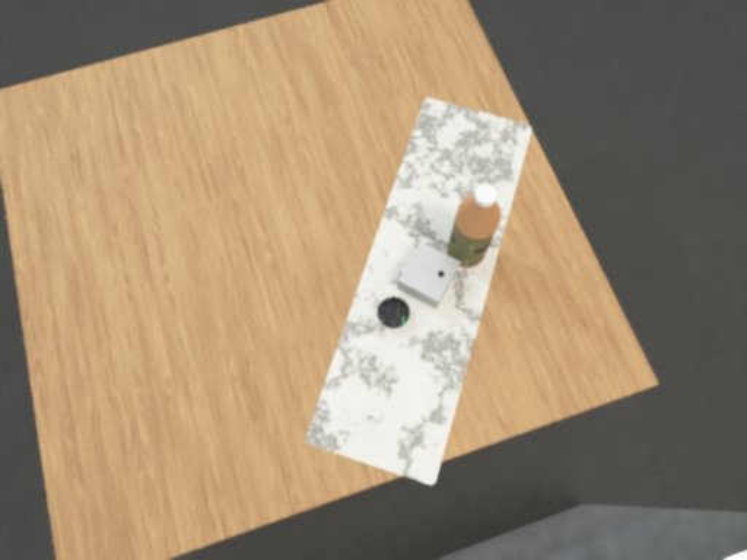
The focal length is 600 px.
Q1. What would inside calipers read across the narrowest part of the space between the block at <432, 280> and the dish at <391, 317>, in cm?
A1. 1.6

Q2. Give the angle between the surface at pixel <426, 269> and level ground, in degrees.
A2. 0

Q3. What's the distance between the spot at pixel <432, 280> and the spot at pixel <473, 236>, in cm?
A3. 11.6

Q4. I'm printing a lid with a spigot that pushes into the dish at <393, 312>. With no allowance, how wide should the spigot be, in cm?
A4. 4.9

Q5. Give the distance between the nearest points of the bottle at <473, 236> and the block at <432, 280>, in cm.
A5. 0.8

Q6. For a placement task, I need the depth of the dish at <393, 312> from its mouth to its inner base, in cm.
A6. 1.1

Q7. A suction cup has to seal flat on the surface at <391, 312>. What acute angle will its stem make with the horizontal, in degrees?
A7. 88

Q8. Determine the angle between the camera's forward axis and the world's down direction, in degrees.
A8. 20

